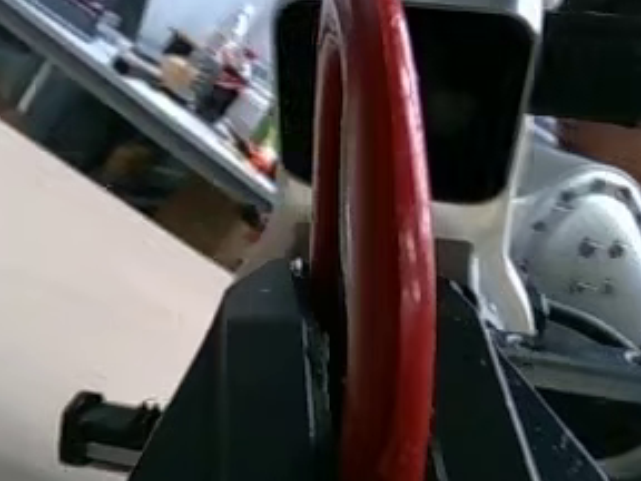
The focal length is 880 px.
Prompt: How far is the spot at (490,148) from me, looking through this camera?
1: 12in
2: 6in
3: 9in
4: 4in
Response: 2

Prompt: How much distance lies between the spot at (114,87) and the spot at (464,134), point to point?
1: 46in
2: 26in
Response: 1

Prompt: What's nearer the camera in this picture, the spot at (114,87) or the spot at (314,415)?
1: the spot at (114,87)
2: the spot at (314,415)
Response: 2

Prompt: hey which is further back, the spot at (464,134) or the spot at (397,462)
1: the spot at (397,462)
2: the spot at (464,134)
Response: 2

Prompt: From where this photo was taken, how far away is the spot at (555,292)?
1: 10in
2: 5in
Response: 1

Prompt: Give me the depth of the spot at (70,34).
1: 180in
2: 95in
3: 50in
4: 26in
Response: 3

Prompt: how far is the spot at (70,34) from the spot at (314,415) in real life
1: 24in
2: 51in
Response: 2

